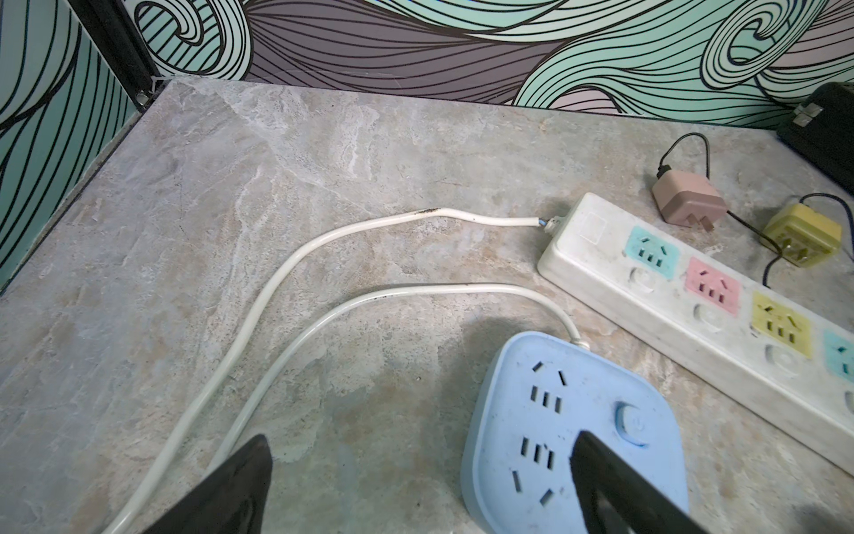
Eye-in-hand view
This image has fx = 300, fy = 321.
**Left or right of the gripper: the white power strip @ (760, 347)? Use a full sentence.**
To grasp the white power strip @ (760, 347), the jaws have to slide right.

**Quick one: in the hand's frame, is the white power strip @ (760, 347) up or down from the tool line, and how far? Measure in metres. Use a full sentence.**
In the gripper's frame, the vertical correction needed to align with the white power strip @ (760, 347) is 0.03 metres down.

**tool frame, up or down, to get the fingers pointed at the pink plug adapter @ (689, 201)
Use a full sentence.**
For pointing at the pink plug adapter @ (689, 201), the required vertical shift in gripper coordinates is up.

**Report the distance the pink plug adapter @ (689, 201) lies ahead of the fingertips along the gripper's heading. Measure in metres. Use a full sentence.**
The approach depth from the fingertips to the pink plug adapter @ (689, 201) is about 0.20 metres.

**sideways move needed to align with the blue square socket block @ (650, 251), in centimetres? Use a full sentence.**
Centering the tool tip on the blue square socket block @ (650, 251) calls for a sideways translation of 17 centimetres right.

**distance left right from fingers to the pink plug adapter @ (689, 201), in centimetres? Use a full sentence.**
The left/right displacement of the pink plug adapter @ (689, 201) relative to the tool tip is 24 centimetres right.

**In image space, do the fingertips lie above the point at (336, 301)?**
No.

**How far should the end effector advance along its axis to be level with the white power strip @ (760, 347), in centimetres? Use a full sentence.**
The axial distance from the jaws to the white power strip @ (760, 347) is 8 centimetres.

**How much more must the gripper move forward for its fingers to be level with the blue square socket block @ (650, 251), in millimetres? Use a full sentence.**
Depth-wise, along the approach, the blue square socket block @ (650, 251) lies in front of the fingers by 138 millimetres.

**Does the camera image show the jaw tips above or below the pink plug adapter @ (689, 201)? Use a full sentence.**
The jaw tips appear below the pink plug adapter @ (689, 201) in the camera image.

